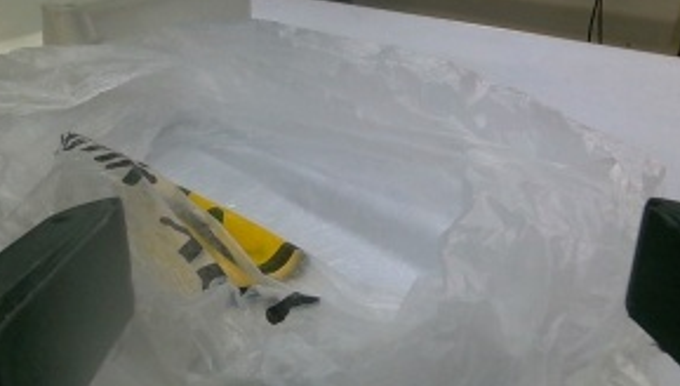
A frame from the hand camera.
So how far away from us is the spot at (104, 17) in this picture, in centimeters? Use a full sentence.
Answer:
The spot at (104, 17) sits 36.6 cm from the camera.
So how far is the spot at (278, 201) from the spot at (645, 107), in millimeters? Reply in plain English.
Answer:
Straight-line distance, the spot at (278, 201) to the spot at (645, 107): 264 mm.
